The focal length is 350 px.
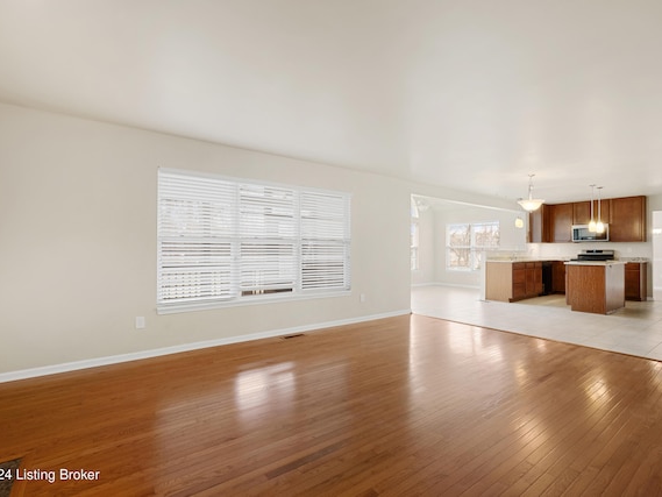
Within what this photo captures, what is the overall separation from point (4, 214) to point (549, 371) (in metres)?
5.51

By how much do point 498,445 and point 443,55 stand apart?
2.61m

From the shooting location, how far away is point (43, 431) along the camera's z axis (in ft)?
8.16

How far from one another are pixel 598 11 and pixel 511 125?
1870 millimetres

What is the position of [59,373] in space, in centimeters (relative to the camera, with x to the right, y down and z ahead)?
(-270, 124, 359)

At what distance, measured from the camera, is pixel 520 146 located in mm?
4446

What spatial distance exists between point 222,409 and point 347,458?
116cm

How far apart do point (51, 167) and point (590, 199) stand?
422 inches

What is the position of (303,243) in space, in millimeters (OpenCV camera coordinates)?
(-422, -71, 5384)

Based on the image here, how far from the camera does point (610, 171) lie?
5.73 m

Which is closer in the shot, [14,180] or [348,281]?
[14,180]

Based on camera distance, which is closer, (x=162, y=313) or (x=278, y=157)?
(x=162, y=313)

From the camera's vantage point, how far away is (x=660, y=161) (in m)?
5.06

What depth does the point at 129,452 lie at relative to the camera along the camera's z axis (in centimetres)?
220

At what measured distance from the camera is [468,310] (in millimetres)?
7050

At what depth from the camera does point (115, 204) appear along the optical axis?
3.91m

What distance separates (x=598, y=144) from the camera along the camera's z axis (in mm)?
4326

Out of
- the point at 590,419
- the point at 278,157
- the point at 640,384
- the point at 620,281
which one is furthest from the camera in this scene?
the point at 620,281

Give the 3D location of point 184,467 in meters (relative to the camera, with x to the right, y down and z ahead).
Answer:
(-0.84, 1.25, 2.03)

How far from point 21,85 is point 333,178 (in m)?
3.74

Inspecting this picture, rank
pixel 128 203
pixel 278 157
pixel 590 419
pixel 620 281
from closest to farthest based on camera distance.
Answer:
1. pixel 590 419
2. pixel 128 203
3. pixel 278 157
4. pixel 620 281

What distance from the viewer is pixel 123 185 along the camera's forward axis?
396 cm

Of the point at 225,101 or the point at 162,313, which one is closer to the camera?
the point at 225,101
